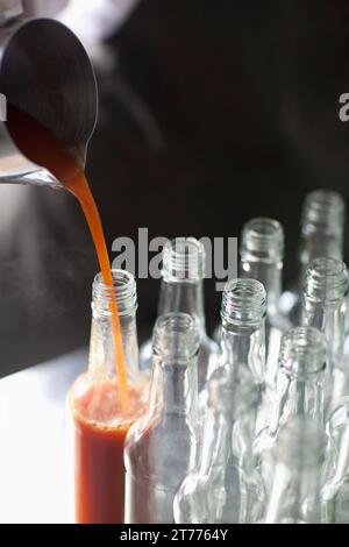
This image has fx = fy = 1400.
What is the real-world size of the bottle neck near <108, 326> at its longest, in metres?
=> 0.069 m
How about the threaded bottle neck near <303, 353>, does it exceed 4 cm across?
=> no
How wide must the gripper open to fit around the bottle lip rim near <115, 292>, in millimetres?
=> 28 mm
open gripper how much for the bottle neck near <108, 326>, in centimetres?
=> 2.9 cm
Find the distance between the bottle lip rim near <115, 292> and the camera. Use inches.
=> 34.8 in
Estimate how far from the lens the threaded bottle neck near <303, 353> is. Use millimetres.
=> 803 mm
